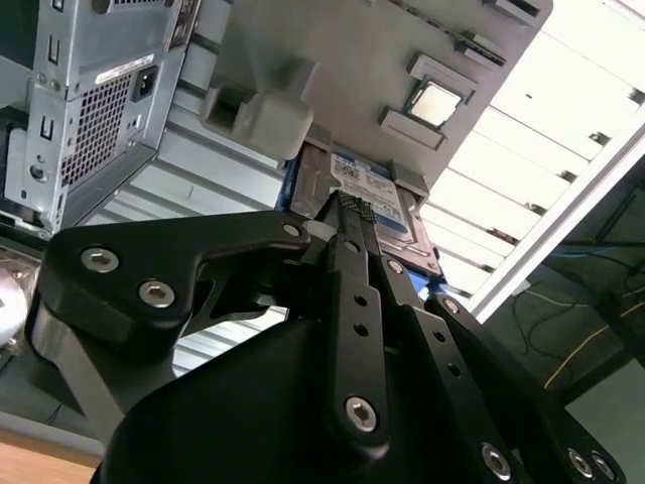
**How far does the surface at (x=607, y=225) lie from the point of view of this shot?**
129.3 cm

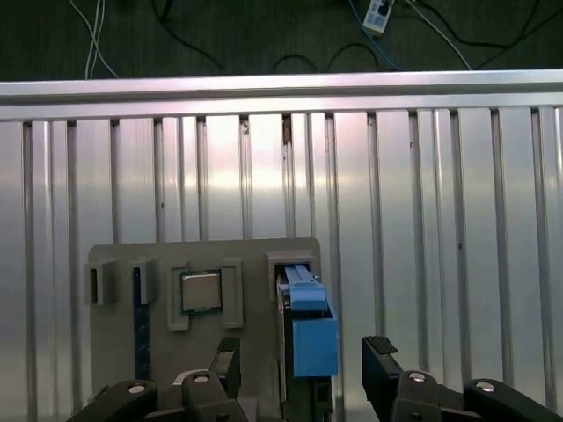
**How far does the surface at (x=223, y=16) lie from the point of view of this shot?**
117.5 cm

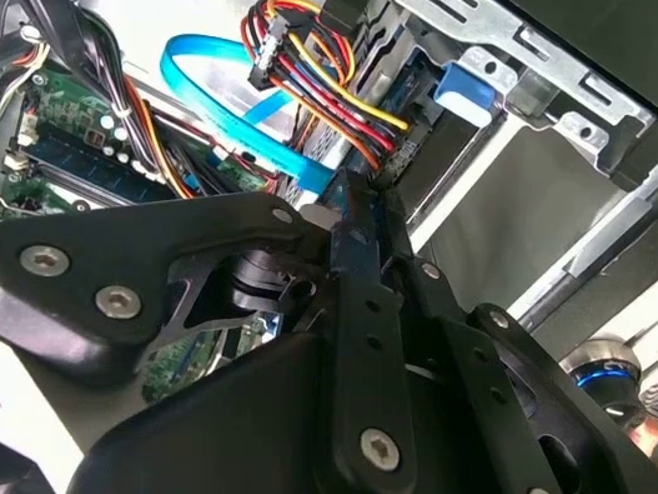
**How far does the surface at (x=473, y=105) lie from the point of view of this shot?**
13.5 cm

